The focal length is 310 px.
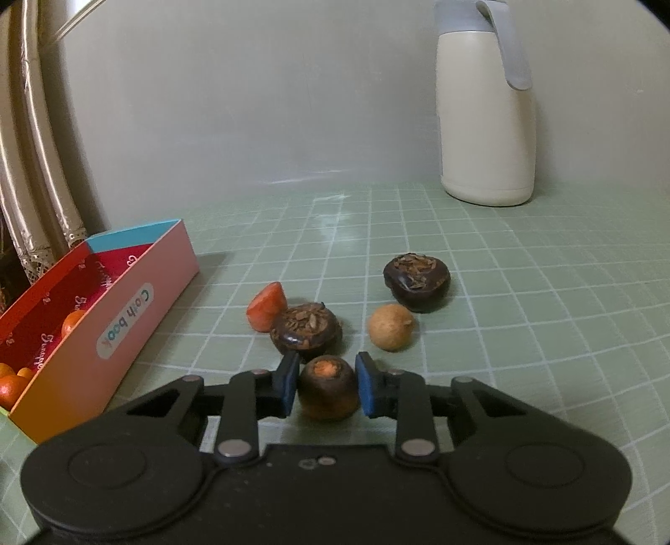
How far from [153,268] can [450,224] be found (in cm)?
29.2

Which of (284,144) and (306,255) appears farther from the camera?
(284,144)

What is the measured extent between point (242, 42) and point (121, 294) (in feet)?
1.409

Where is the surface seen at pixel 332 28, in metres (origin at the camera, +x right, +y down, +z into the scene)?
(0.008, -0.378, 0.344)

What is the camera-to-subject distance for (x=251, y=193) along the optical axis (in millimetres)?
518

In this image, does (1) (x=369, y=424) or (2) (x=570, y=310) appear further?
(2) (x=570, y=310)

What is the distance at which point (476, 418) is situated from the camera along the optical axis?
6.5cm

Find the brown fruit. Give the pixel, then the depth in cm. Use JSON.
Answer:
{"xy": [328, 388], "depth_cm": 12.2}

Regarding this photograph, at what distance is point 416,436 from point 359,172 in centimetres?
45.8

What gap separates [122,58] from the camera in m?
0.388

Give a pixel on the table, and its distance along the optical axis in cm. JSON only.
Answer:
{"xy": [524, 319], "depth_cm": 17.8}

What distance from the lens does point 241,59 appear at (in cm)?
38.9

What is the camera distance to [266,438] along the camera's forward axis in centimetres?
14.3

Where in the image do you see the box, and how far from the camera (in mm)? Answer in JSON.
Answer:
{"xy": [101, 319], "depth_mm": 170}

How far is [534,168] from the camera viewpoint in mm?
310

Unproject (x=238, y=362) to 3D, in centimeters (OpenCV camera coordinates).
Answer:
(-5.7, 5.0, 19.2)

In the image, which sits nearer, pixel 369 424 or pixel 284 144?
pixel 369 424

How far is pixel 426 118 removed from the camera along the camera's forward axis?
0.400 metres

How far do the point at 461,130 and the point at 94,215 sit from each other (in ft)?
2.587

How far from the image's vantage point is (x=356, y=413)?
5.73 inches
